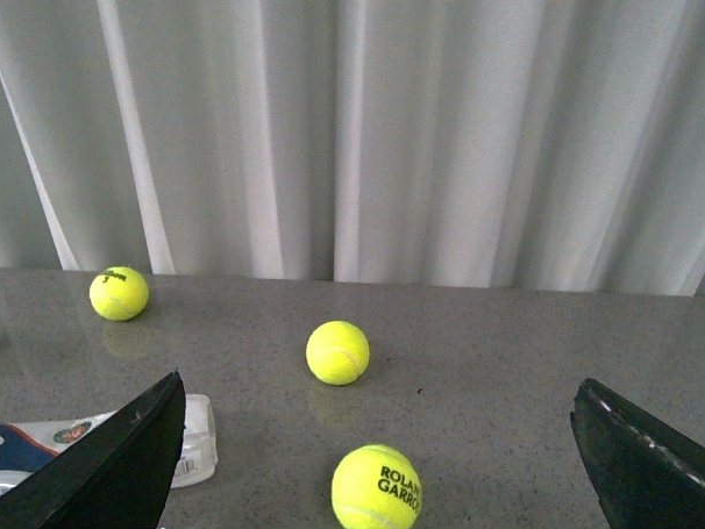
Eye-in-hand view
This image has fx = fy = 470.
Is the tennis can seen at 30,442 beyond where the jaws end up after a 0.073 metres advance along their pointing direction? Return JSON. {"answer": true}
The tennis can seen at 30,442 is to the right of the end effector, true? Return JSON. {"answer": false}
